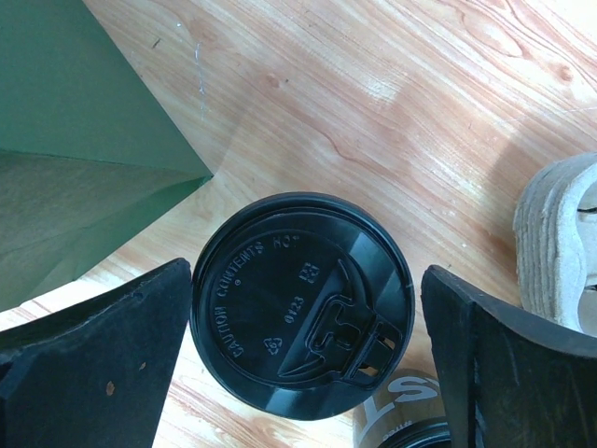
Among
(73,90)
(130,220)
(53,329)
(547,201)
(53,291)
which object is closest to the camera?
(53,329)

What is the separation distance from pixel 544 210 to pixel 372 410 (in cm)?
13.5

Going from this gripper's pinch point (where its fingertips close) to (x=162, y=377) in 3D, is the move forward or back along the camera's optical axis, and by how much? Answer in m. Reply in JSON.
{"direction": "back", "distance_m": 0.023}

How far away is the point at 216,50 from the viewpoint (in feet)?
0.789

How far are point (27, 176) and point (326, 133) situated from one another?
179 millimetres

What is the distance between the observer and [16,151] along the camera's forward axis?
0.075 m

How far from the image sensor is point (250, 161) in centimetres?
24.6

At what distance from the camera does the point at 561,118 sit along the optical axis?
24.3 centimetres

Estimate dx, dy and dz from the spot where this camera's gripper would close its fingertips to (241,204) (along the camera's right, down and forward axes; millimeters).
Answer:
(-38, -29, 99)

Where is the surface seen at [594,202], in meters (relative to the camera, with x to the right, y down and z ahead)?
(0.161, -0.012, 0.207)

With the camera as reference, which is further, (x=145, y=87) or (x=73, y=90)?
(x=145, y=87)

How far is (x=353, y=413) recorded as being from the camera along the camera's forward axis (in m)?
0.260

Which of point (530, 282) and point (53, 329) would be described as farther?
point (530, 282)

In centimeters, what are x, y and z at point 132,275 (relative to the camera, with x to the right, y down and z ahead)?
(-10.2, 3.2, 25.3)

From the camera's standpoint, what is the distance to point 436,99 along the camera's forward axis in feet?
0.794

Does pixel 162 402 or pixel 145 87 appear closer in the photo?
pixel 162 402

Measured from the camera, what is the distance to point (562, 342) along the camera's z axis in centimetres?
7.1

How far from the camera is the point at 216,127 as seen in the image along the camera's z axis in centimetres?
24.5

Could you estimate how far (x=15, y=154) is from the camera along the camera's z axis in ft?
0.248

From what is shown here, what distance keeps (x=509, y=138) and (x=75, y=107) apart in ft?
0.773

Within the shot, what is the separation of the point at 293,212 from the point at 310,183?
4.33 inches

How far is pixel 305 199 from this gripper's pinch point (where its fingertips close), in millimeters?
27

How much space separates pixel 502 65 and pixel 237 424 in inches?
11.14

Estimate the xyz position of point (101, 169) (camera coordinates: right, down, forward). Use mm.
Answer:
(-54, -15, 113)

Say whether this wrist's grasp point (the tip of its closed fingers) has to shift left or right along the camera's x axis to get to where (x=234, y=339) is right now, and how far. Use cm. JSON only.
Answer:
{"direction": "left", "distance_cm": 2.5}

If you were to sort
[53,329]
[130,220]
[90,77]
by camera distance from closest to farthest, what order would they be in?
[53,329] < [90,77] < [130,220]
